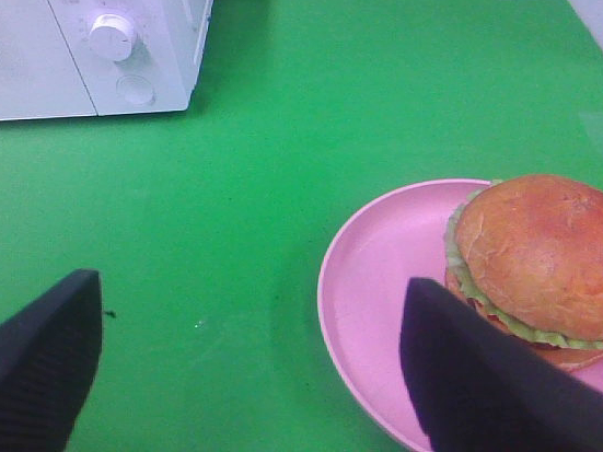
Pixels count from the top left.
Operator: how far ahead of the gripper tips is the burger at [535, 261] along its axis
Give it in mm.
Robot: 149
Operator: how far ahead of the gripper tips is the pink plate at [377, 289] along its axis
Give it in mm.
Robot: 227
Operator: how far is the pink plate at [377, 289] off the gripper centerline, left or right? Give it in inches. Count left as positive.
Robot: -3.5
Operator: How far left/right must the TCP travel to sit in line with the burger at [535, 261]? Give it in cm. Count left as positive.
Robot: -14.9
